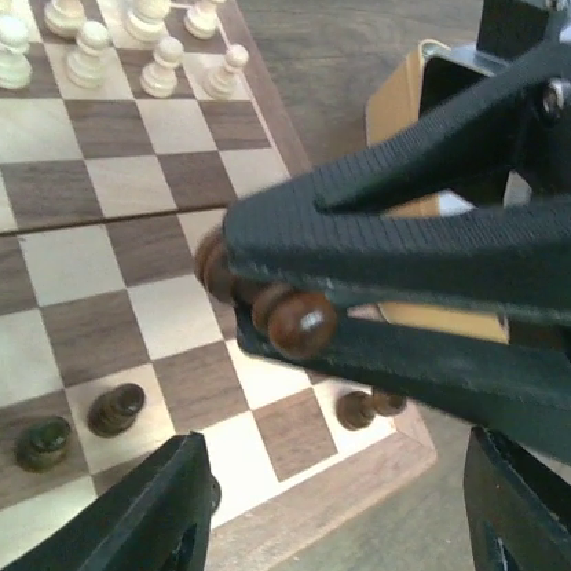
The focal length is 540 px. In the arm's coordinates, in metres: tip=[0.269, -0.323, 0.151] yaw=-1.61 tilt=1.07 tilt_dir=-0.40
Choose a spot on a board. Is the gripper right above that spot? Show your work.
Board: pixel (29, 311)
Going straight down, the gripper lands at: (155, 519)
Error right in the image ≈ -0.054 m
Error up in the image ≈ 0.063 m
Image right, in the arm's axes = (cos(yaw), sin(yaw)) = (cos(-1.61), sin(-1.61)) = (-0.039, -0.999)
Image up, in the arm's axes = (-sin(yaw), cos(yaw)) = (0.999, -0.039)
Move = error right * image right + error up * image up = -0.054 * (-0.039, -0.999) + 0.063 * (0.999, -0.039) = (0.065, 0.051) m
Target = tip + move = (0.269, -0.323) + (0.065, 0.051) = (0.334, -0.272) m
Distance to move = sqrt(0.065^2 + 0.051^2) = 0.083 m
Lined up (within 0.02 m)? 0.083 >= 0.02, so no
